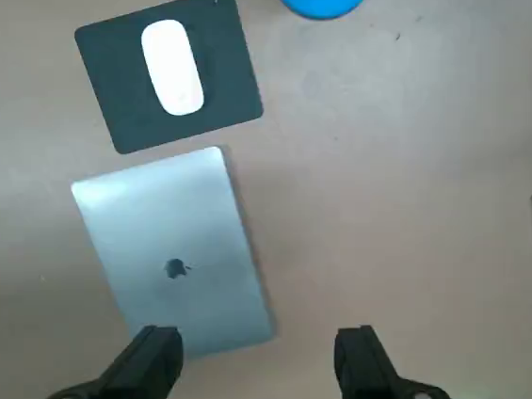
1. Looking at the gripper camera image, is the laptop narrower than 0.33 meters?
yes
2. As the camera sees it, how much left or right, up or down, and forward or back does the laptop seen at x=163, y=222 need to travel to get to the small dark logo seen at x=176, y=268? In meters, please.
right by 0.014; down by 0.068; forward by 0.017
